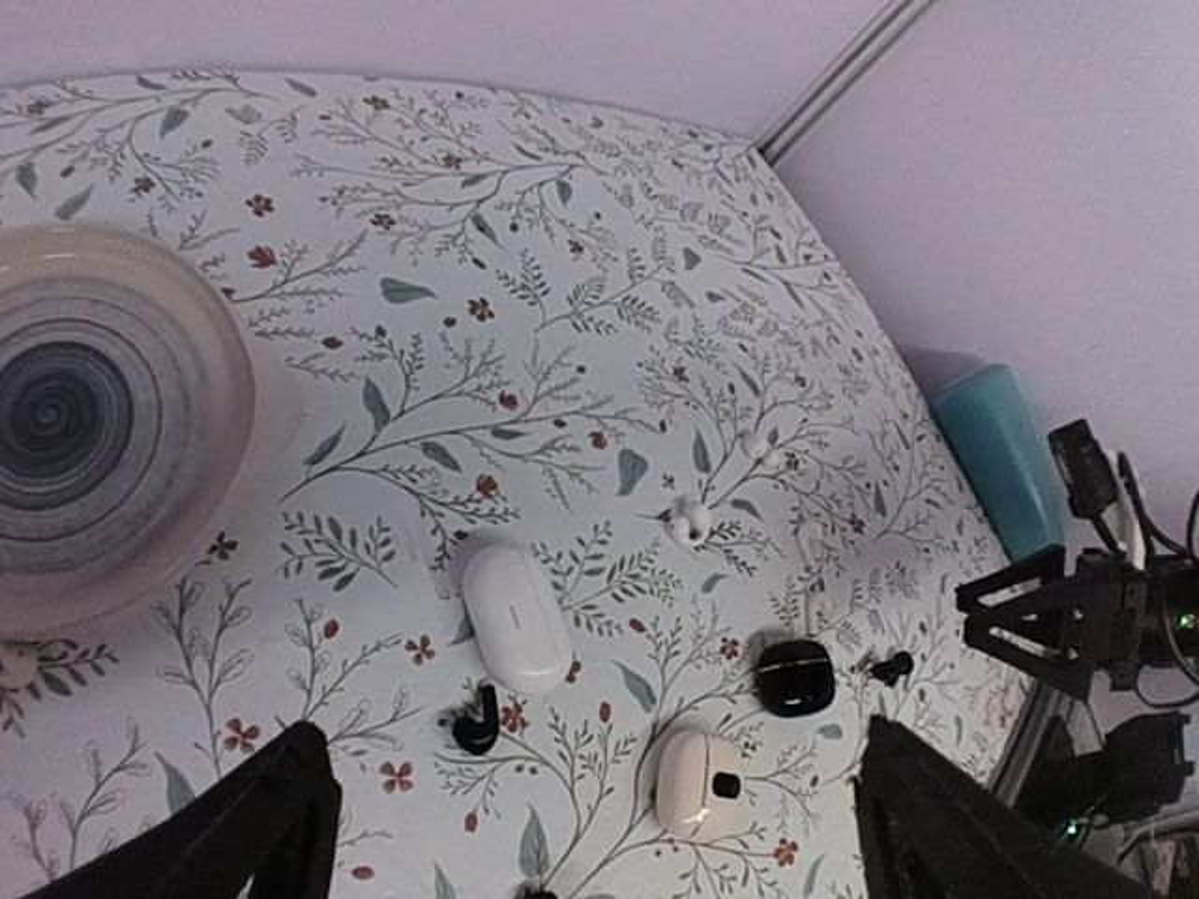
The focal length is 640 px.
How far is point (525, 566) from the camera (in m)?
0.27
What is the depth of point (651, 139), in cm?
57.8
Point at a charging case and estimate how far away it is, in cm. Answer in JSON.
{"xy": [510, 598], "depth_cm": 25.8}
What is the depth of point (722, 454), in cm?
40.8
